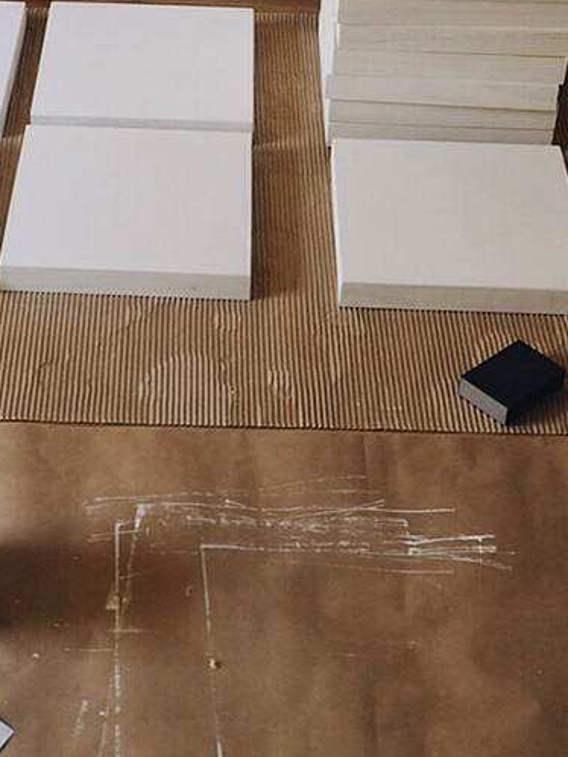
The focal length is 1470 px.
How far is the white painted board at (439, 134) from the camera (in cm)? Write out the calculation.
Edges: (326, 133), (554, 134)
Physical size ~ 31.5 cm
Size in pixels = sqrt((554 - 326)**2 + (134 - 133)**2) = 228 px
Depth = focal length * physical size / size in pixels = 1470 * 31.5 / 228 = 203.1 cm
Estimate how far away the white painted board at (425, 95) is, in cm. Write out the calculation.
Edges: (323, 86), (557, 98)
Physical size ~ 31.7 cm
Size in pixels = sqrt((557 - 323)**2 + (98 - 86)**2) = 234 px
Depth = focal length * physical size / size in pixels = 1470 * 31.7 / 234 = 199.1 cm
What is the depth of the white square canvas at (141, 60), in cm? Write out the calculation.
Edges: (38, 64), (254, 74)
Physical size ~ 31.7 cm
Size in pixels = sqrt((254 - 38)**2 + (74 - 64)**2) = 216 px
Depth = focal length * physical size / size in pixels = 1470 * 31.7 / 216 = 215.7 cm
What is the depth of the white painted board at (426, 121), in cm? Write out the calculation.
Edges: (324, 118), (555, 124)
Physical size ~ 31.7 cm
Size in pixels = sqrt((555 - 324)**2 + (124 - 118)**2) = 231 px
Depth = focal length * physical size / size in pixels = 1470 * 31.7 / 231 = 201.7 cm
